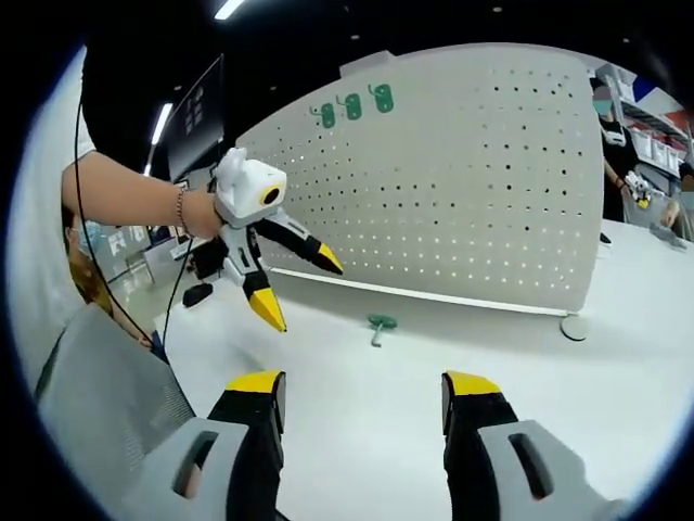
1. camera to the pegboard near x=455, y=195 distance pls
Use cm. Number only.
27
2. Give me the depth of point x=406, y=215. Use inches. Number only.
13
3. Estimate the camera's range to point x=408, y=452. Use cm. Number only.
15
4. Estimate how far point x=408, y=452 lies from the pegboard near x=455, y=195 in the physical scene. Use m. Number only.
0.30
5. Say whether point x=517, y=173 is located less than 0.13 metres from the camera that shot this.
nope
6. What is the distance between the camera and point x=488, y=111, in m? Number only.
0.20
